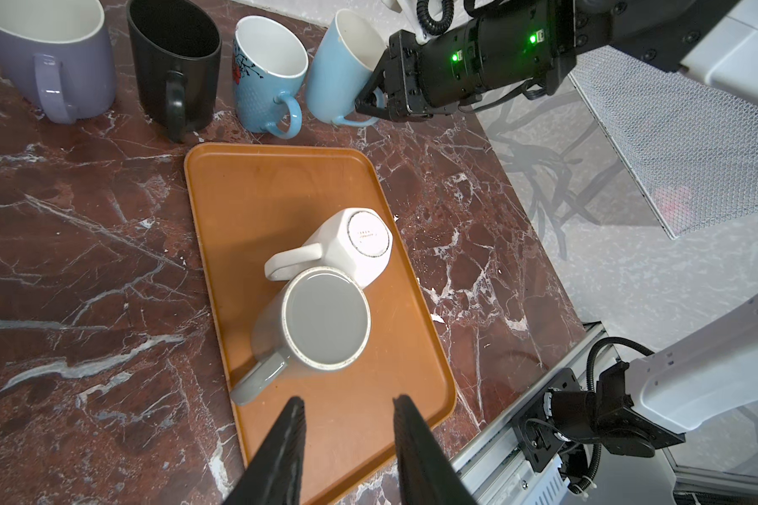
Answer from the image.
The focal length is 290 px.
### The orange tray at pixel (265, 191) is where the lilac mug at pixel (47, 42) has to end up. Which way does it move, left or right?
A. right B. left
A. right

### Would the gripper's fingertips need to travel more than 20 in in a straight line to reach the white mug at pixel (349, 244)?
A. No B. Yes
A. No

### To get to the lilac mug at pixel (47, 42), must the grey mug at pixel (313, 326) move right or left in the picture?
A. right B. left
B. left

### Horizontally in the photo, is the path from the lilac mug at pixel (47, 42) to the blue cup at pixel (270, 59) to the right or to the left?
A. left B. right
B. right

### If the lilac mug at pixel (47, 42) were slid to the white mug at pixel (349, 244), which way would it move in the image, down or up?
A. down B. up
A. down

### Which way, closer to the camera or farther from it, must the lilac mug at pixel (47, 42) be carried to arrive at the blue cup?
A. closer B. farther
B. farther

